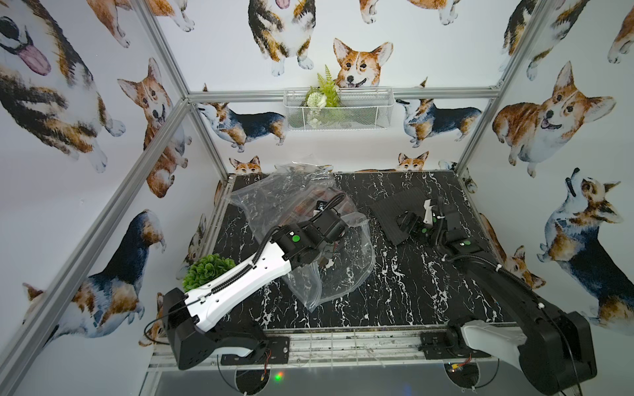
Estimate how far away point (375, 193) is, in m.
1.16
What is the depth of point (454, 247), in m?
0.60
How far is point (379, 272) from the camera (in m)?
0.92
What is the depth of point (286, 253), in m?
0.47
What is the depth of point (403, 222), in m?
0.77
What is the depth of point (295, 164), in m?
1.23
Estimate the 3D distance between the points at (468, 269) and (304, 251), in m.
0.38
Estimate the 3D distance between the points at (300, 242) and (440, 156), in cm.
98.9
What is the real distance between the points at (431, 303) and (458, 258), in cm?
34.8
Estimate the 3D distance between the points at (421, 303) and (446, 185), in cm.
60.2
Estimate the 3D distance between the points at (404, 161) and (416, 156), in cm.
6.2
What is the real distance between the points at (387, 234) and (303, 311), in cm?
42.8
